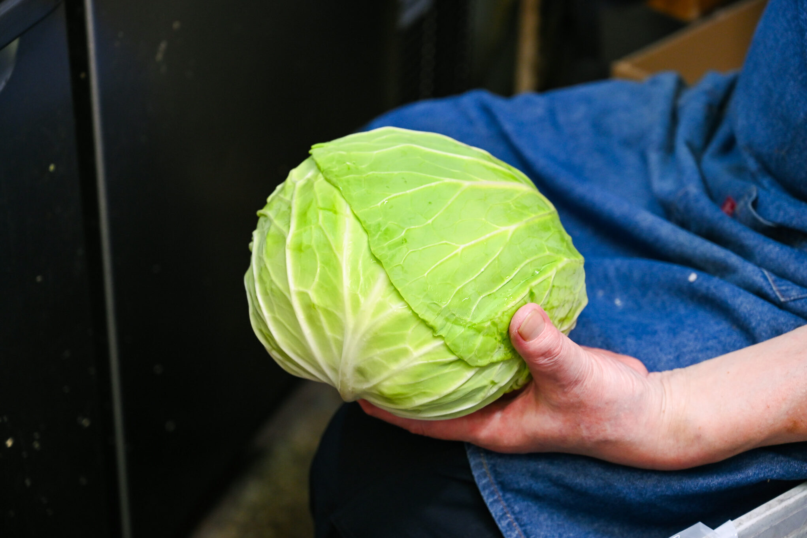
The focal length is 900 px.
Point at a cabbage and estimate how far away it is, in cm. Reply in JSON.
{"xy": [407, 270], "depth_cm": 52.1}
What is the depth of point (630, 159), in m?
0.737
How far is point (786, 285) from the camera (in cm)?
59.1
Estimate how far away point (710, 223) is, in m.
0.642
